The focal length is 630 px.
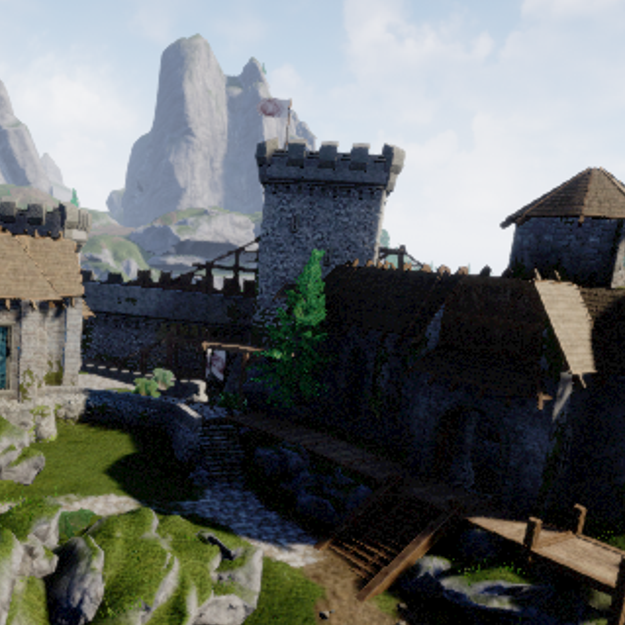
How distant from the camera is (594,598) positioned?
2290 centimetres

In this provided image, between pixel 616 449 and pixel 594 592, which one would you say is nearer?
pixel 594 592

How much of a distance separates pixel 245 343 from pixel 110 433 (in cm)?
2290

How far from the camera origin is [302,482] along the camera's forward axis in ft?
92.2

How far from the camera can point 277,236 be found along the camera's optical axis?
54.8 metres

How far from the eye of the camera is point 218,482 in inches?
1174

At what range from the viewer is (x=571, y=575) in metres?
21.4

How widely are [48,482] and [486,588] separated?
18558 mm

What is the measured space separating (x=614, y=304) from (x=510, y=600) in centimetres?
1286

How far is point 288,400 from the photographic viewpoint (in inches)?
1408

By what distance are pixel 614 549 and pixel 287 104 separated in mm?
42877

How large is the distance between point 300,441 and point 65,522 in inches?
532

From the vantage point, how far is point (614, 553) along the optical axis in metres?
23.4

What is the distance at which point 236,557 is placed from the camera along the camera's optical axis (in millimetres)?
21980

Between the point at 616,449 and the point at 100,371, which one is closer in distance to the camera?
the point at 616,449

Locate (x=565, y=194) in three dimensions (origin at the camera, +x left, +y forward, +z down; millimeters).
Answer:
(-10393, 29741, -4759)

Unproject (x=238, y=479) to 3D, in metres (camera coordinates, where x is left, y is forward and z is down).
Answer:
(3.84, 30.33, 8.39)

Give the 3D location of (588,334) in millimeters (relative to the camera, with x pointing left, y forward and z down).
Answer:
(-10493, 26868, 1076)

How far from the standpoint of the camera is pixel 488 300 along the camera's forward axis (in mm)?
27249

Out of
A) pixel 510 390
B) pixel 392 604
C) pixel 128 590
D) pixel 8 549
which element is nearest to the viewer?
pixel 8 549

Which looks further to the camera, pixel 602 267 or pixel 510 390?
pixel 602 267

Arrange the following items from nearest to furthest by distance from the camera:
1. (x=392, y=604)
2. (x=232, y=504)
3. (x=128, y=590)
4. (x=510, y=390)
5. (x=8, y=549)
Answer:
(x=8, y=549), (x=128, y=590), (x=392, y=604), (x=510, y=390), (x=232, y=504)

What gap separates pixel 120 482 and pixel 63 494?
133 inches
